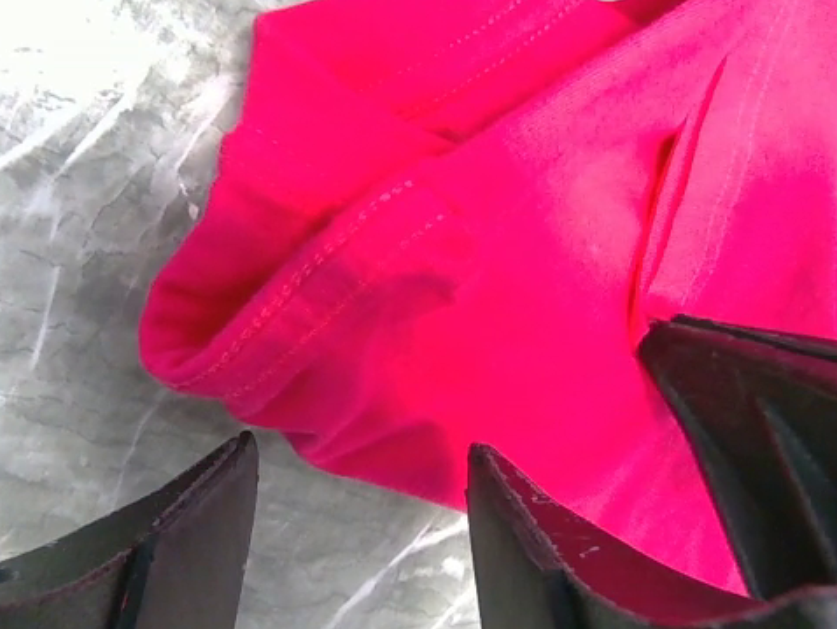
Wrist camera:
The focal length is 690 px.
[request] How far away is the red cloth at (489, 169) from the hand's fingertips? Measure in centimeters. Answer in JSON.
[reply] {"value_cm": 6.7}
